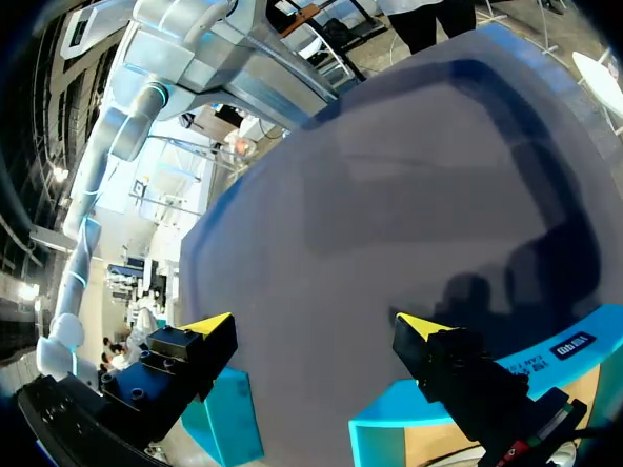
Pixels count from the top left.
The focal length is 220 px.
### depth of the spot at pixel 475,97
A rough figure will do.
27 cm

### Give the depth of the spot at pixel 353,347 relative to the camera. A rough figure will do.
34 cm

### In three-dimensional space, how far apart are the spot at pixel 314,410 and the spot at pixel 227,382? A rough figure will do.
25 cm

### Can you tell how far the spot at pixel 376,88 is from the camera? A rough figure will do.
44 cm

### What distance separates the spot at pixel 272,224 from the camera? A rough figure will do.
57 cm

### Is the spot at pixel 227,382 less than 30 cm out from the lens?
No

